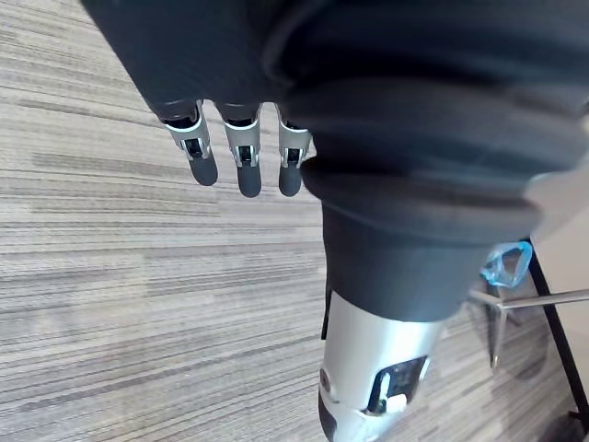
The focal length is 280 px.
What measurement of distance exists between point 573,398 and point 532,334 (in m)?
0.382

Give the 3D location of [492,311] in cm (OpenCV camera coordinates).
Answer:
(67.8, 29.2, 99.5)

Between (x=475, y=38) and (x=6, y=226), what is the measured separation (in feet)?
1.863

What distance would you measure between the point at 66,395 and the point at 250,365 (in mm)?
258

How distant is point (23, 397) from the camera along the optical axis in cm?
34.9

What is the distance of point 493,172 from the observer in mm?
56

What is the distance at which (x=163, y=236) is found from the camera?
0.492 meters

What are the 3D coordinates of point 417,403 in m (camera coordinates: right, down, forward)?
(0.302, 0.457, 0.733)

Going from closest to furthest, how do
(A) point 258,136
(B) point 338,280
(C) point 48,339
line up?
(B) point 338,280 → (A) point 258,136 → (C) point 48,339

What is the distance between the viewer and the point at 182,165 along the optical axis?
54.8cm

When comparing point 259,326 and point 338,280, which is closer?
point 338,280

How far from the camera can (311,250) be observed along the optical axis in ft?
2.095

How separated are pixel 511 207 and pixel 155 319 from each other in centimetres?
50.2

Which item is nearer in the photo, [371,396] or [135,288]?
[371,396]

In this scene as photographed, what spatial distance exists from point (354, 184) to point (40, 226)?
1.751 feet

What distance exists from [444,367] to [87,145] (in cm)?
100.7

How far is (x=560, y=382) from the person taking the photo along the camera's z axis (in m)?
1.102

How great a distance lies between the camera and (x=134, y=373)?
0.414 m

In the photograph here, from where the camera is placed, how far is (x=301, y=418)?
51.5cm

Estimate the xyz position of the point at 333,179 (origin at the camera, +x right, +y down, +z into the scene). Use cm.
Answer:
(0.7, -1.1, 6.2)

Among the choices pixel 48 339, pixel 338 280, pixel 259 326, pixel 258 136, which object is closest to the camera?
pixel 338 280

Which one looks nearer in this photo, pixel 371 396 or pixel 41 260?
pixel 371 396

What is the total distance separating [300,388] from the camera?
53.1 cm
